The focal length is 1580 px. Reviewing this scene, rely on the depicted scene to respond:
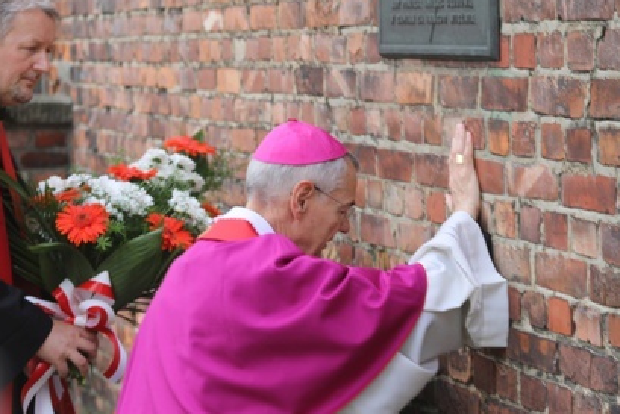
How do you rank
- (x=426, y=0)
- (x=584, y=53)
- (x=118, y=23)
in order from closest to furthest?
(x=584, y=53) < (x=426, y=0) < (x=118, y=23)

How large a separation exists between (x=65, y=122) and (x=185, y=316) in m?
3.73

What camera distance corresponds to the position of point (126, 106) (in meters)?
6.50

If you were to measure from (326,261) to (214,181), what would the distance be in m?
1.40

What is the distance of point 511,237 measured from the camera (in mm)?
3684

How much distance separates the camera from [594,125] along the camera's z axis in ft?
10.9

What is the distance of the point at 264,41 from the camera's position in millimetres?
5094

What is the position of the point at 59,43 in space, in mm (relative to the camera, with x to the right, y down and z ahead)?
(-1163, -761, 7343)

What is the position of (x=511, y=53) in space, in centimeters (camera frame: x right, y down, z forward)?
(46, -35, 363)

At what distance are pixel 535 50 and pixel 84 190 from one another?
1.51m

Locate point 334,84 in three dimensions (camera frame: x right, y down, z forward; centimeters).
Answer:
(7, -36, 459)

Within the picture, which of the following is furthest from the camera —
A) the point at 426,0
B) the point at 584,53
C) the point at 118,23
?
the point at 118,23

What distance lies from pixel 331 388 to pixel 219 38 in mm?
2174

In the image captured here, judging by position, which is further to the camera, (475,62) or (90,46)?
(90,46)

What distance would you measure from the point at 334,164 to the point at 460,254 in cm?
39

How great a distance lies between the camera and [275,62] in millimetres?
5014

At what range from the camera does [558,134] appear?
3.46 m

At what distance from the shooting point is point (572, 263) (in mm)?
3444

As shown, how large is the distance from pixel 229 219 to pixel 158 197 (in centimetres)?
85

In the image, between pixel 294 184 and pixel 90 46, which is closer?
pixel 294 184

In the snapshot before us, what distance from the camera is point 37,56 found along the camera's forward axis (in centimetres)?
446

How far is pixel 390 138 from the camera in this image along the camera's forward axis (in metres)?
4.26

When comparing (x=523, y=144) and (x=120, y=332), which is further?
(x=120, y=332)
